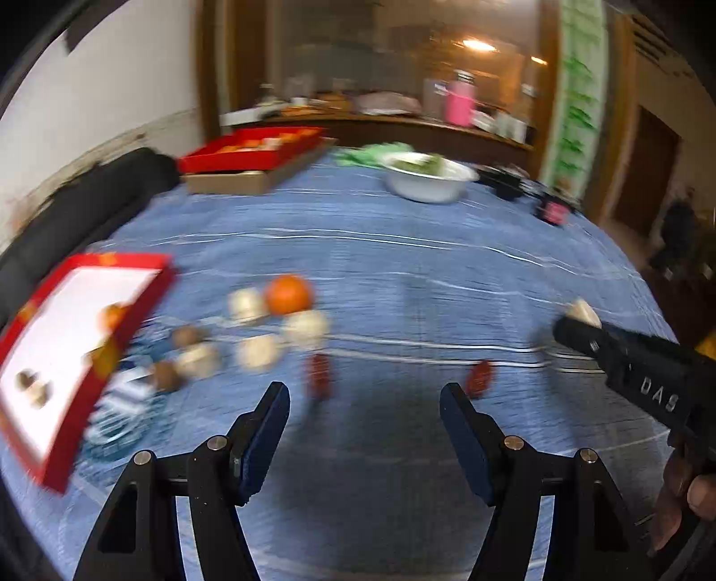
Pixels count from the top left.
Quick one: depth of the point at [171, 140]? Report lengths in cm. 100.9
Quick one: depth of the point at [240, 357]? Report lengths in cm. 18.4
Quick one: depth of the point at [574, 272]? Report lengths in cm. 27.2
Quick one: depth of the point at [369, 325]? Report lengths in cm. 20.8
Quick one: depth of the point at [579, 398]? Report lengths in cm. 15.5
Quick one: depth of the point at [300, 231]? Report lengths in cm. 30.5
